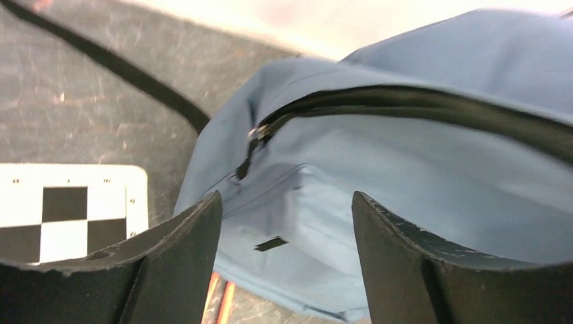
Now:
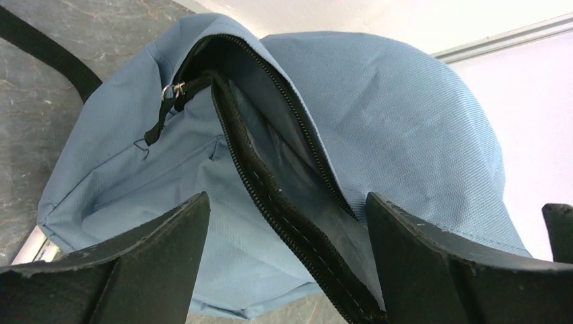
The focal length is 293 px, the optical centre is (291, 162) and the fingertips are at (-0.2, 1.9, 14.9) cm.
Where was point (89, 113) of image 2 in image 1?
[201, 145]
